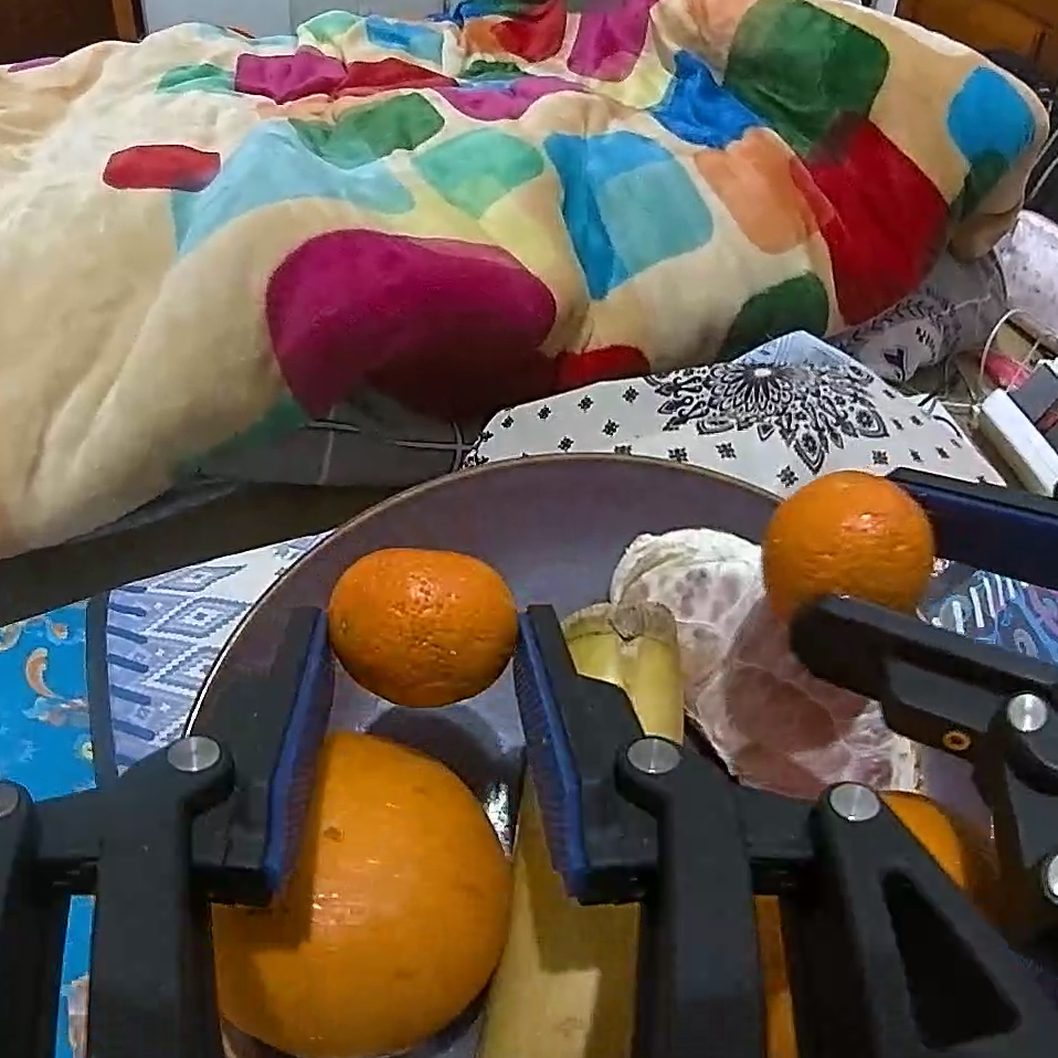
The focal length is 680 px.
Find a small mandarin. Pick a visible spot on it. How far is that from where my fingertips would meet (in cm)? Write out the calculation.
Where the fingertips would meet: pixel (427, 632), depth ≈ 13.1 cm
Small mandarin: pixel (423, 627), depth ≈ 10.6 cm
Ahead = object depth - fingertip depth = 10.6 - 13.1 = -2.5 cm
Right of the fingertips ≈ -0.1 cm
Down from the fingertips ≈ -0.7 cm
Total distance = √(ahead² + right² + down²) = √((-2.5)² + (-0.1)² + (-0.7)²) = 2.6 cm
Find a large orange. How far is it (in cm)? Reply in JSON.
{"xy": [366, 892], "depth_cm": 8.7}
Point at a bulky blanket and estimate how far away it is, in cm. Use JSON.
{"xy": [316, 219], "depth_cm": 32.2}
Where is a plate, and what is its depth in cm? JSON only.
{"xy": [537, 484], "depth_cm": 18.8}
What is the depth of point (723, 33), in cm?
51.7
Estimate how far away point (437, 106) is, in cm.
50.2
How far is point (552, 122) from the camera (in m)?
0.460
